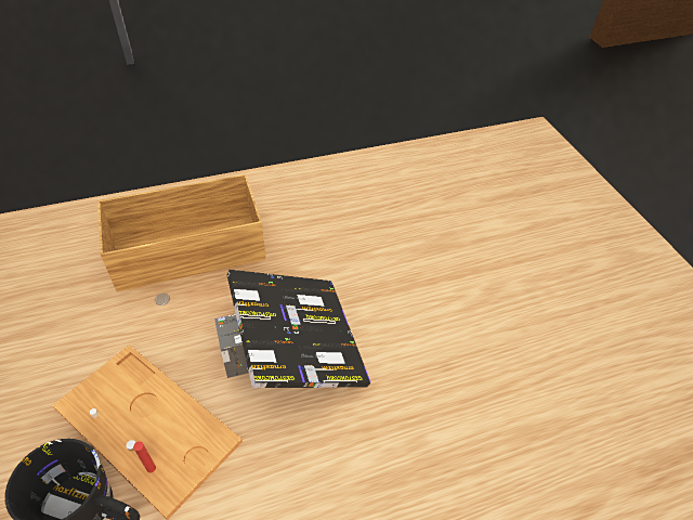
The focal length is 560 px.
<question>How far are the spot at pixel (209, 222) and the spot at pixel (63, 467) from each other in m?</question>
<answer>Around 0.425 m</answer>
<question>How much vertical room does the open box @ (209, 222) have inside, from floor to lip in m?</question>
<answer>Around 0.076 m</answer>
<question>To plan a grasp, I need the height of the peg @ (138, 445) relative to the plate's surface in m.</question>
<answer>Around 0.059 m</answer>
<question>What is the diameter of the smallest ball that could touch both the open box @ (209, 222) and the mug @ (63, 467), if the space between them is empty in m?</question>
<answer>Around 0.260 m</answer>
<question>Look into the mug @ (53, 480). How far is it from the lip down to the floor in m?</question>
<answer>Around 0.071 m</answer>
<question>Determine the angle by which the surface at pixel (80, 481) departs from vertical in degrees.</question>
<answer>Around 89 degrees</answer>
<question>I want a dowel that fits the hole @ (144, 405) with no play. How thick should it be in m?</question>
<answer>Around 0.034 m</answer>
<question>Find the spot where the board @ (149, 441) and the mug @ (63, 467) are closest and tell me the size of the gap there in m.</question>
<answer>Around 0.013 m</answer>
